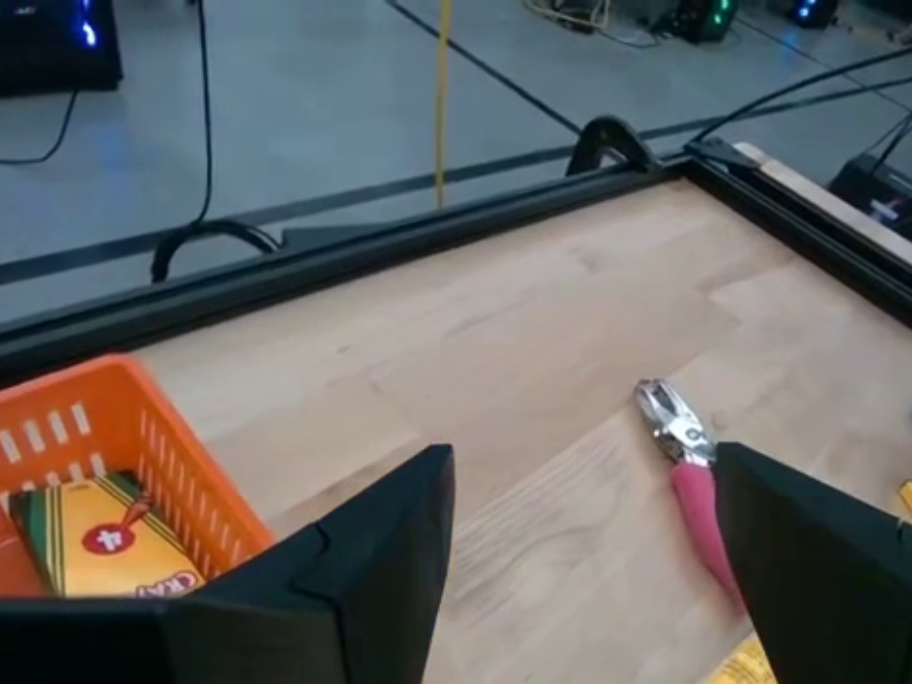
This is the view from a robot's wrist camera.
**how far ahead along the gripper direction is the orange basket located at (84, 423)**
Around 100mm forward.

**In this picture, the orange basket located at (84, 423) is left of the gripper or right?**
Left, no doubt.

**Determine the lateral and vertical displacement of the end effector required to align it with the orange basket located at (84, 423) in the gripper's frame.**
Go 165mm left and 42mm down.

